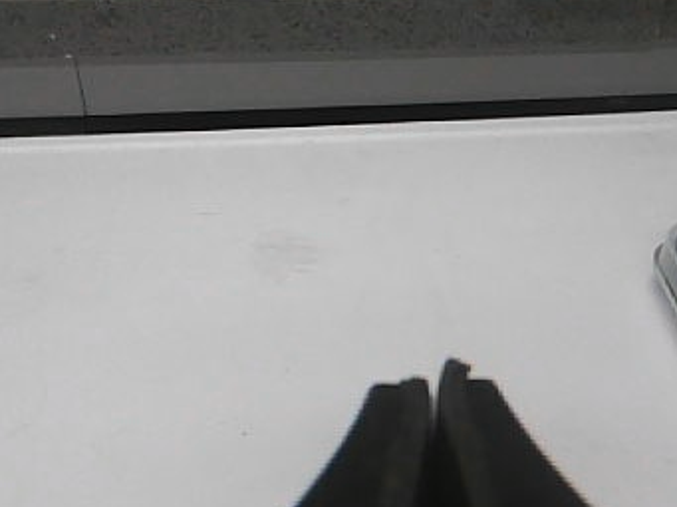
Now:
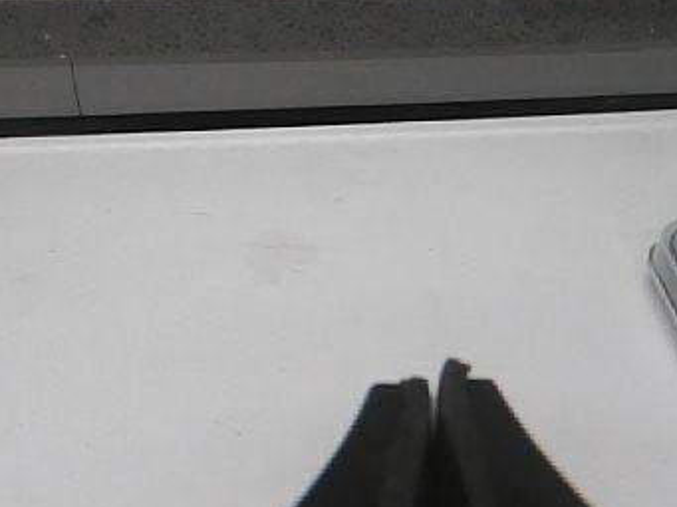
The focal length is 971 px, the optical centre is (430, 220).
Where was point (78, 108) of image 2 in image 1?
[83, 108]
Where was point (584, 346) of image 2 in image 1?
[590, 347]
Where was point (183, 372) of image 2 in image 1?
[188, 372]
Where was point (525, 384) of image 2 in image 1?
[526, 385]
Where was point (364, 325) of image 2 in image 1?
[369, 325]
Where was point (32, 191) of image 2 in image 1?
[37, 191]
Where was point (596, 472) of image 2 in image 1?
[602, 473]
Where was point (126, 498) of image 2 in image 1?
[131, 498]
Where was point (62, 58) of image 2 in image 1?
[67, 58]
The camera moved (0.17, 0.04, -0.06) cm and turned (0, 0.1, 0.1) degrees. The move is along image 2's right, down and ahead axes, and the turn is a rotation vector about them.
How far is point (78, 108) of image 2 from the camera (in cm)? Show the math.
Match in image 1: (83, 108)
Lens distortion: small
Without the rotation = (83, 108) rotated by (0, -0.1, -0.1) degrees = (81, 109)
Parallax in x = 81 - 78 = 3 px, too small to triangulate
Depth by eye ≈ 62.8 cm
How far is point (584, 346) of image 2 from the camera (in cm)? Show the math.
Match in image 1: (590, 347)
Lens distortion: small
Without the rotation = (590, 347) rotated by (0, -0.1, -0.1) degrees = (588, 347)
Parallax in x = 588 - 584 = 4 px, too small to triangulate
Depth by eye ≈ 50.1 cm
